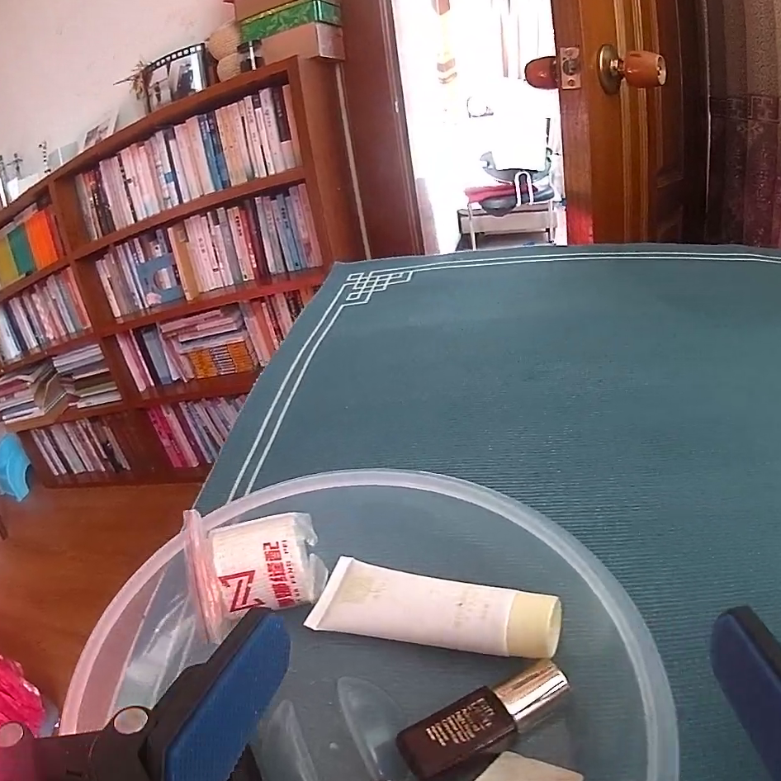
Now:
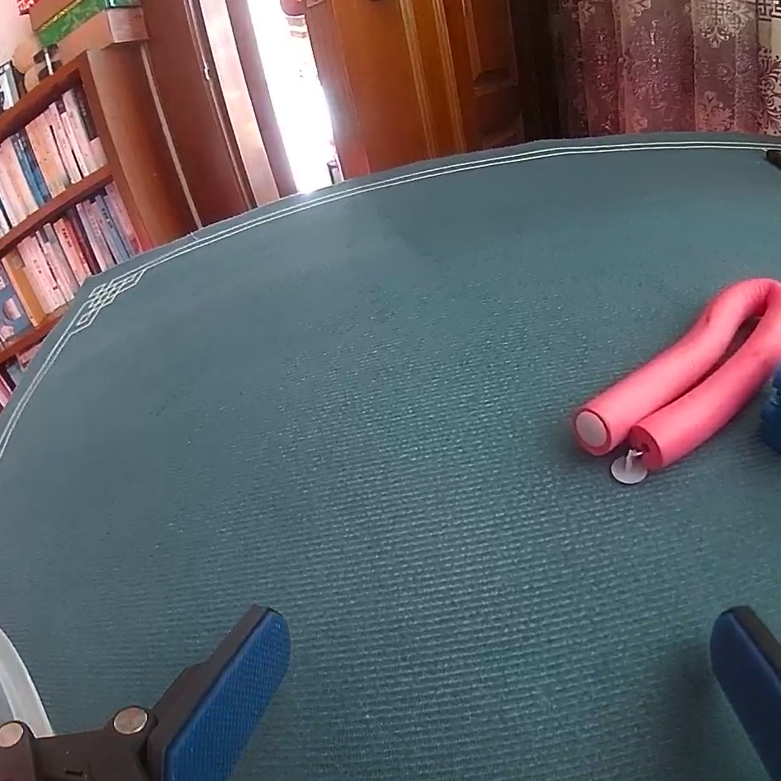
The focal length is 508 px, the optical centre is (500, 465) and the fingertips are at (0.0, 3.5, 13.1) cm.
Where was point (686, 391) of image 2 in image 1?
out of view
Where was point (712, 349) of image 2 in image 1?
out of view
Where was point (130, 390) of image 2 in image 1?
[471, 361]
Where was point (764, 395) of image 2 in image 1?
out of view
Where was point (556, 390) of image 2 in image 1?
out of view
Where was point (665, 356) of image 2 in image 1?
out of view
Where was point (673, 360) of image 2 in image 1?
out of view
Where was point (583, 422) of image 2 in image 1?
out of view
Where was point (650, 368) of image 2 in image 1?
out of view
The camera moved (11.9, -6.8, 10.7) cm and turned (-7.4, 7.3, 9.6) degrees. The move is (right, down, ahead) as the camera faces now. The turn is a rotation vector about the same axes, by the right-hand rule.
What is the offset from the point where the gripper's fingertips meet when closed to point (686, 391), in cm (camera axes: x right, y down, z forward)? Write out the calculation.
Match in image 1: out of view, so can't triangulate
Estimated depth ~ 16.1 cm
Right of the camera ~ 6.2 cm
Down from the camera ~ -2.5 cm
From the fingertips = (right, down, depth) - fingertips = (6.2, -2.5, 16.1) - (0.0, 3.5, 13.1) = (6.2, -6.0, 3.0) cm
Between the fingers? no
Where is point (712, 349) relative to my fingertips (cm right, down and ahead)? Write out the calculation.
Match in image 1: out of view, so can't triangulate
Estimated depth ~ 16.6 cm
Right of the camera ~ 7.5 cm
Down from the camera ~ -4.1 cm
From the fingertips = (right, down, depth) - fingertips = (7.5, -4.1, 16.6) - (0.0, 3.5, 13.1) = (7.5, -7.6, 3.5) cm
Between the fingers? no
